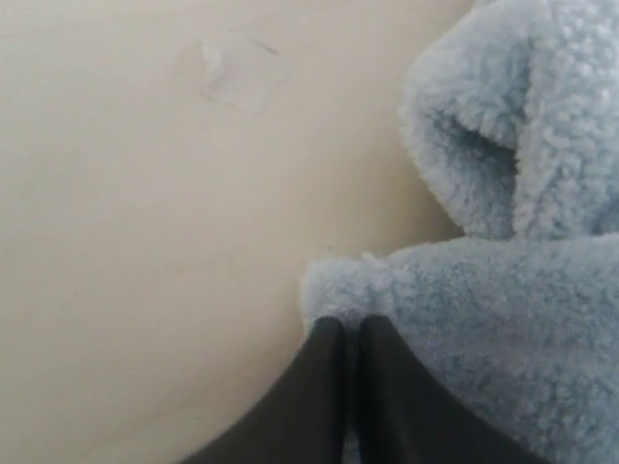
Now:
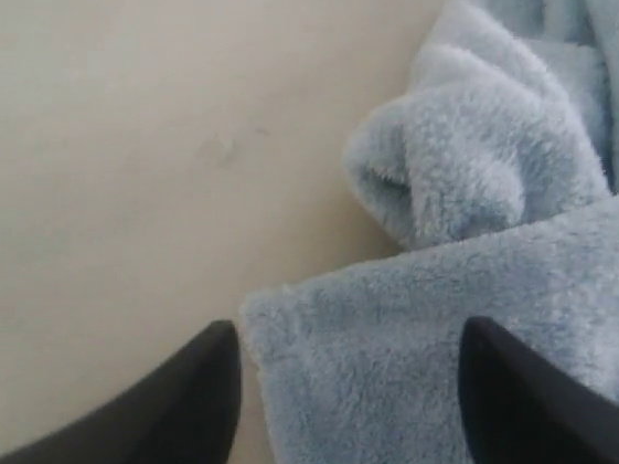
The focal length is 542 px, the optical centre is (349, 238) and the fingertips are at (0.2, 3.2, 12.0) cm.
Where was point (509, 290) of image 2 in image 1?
out of view
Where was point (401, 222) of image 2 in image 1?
[476, 200]
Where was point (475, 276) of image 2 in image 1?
out of view
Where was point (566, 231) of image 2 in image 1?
out of view
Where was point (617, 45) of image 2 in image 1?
out of view
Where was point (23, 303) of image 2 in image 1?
out of view
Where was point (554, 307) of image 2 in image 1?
out of view
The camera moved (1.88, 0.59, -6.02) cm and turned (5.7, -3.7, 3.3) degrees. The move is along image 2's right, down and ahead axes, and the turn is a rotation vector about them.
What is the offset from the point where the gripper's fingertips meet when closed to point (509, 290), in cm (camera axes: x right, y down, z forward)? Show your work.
Same point in image 1: out of view, so can't triangulate
Depth ≈ 14.7 cm
Right of the camera = (x - centre x) * depth / focal length = (509 - 349) * 14.7 / 542 = 4.3 cm
Down from the camera = (y - centre y) * depth / focal length = (290 - 238) * 14.7 / 542 = 1.4 cm
Offset = (right, down, depth) - fingertips = (4.3, 1.4, 14.7) - (0.2, 3.2, 12.0) = (4.1, -1.8, 2.7) cm
Between the fingers? no
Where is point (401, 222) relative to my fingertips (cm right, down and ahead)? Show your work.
Same point in image 1: (476, 200)
Lens distortion: small
With the camera's turn undone = (476, 200) rotated by (-5.7, 3.7, -3.3) degrees = (512, 245)
Disparity in x = 512 - 401 = 111 px
Pixels from centre = 512 - 349 = 163 px
Depth = (focal length * move right - pixels from centre * move ahead) / disparity = (542 * 1.88 - 163 * (-6.02)) / 111 = (1018.96 - (-981.26)) / 111 = 2000.22 / 111 = 18.0 cm
Right of the camera = (x - centre x) * depth / focal length = (401 - 349) * 18.0 / 542 = 1.7 cm
Down from the camera = (y - centre y) * depth / focal length = (222 - 238) * 18.0 / 542 = -0.5 cm
Offset = (right, down, depth) - fingertips = (1.7, -0.5, 18.0) - (0.2, 3.2, 12.0) = (1.5, -3.7, 6.0) cm
Between the fingers? no
